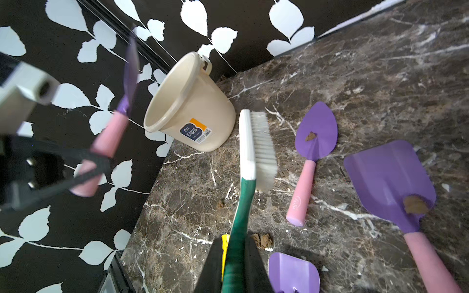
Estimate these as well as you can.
the bucket at 202,106 left/right of gripper: Left
the printed sticker at 195,131 lateral displacement from the jaws: Left 9.5 centimetres
forward reach from the jaw tips to the bucket at 202,106: 32.0 centimetres
TCP vertical move in camera frame for the brush at 247,152: Up
the printed sticker at 195,131 offset from the jaw tips along pointing direction: 31.7 centimetres
the brush at 247,152 left/right from fingers: Right 1.1 centimetres
